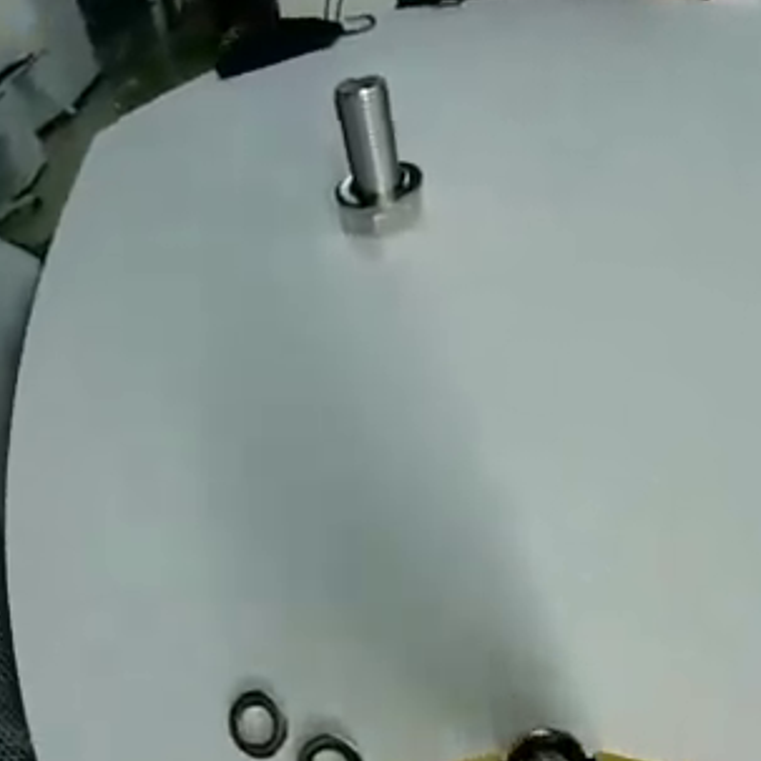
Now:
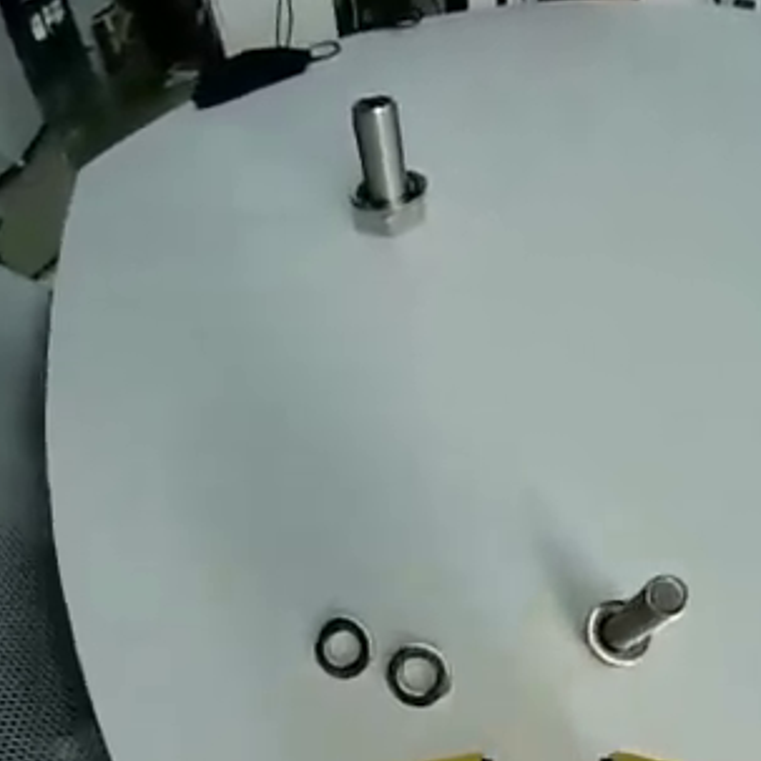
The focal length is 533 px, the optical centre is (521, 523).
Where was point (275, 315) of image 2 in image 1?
[242, 318]
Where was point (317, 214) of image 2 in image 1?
[304, 205]
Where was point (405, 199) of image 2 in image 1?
[397, 194]
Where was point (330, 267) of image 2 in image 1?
[308, 267]
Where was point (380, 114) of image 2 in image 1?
[367, 99]
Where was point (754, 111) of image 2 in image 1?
out of view
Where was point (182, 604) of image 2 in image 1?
[117, 634]
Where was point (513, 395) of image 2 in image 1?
[485, 440]
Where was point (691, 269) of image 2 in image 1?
[716, 301]
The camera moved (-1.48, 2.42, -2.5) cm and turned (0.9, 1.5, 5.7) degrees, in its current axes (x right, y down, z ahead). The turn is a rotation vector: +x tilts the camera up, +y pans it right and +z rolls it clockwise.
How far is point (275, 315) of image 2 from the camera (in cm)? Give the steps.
Same point in image 1: (242, 318)
Lens distortion: too large to triangulate
Estimated depth ≈ 19.9 cm
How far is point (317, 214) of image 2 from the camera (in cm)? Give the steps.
Same point in image 1: (304, 205)
Lens distortion: too large to triangulate
Estimated depth ≈ 22.4 cm
